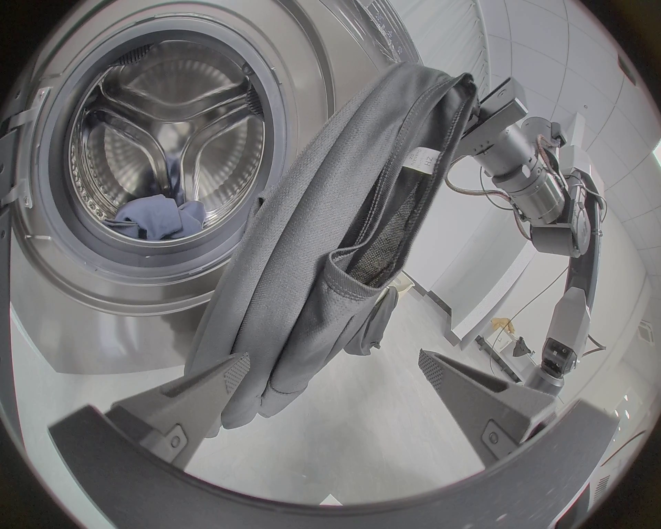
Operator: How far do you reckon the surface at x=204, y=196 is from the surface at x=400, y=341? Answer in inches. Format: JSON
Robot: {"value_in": 46.5}
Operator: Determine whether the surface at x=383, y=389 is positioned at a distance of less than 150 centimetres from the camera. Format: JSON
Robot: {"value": true}
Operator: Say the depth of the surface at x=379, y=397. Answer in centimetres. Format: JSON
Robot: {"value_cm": 58.2}
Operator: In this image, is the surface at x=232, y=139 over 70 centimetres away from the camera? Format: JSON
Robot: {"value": false}
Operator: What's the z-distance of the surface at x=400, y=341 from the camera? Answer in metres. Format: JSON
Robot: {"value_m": 1.006}
